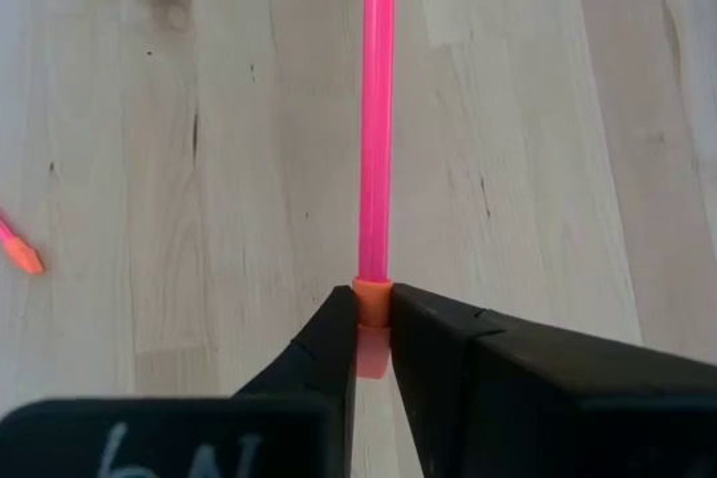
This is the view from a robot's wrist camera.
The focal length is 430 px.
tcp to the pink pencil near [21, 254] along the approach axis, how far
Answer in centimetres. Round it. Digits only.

13

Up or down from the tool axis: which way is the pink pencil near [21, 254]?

down

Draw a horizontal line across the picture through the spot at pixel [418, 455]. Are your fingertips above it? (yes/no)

Yes.

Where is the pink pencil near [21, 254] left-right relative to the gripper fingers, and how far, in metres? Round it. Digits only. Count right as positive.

-0.19

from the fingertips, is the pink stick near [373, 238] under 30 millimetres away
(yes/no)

Yes.

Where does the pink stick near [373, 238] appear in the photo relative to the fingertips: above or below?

Above.

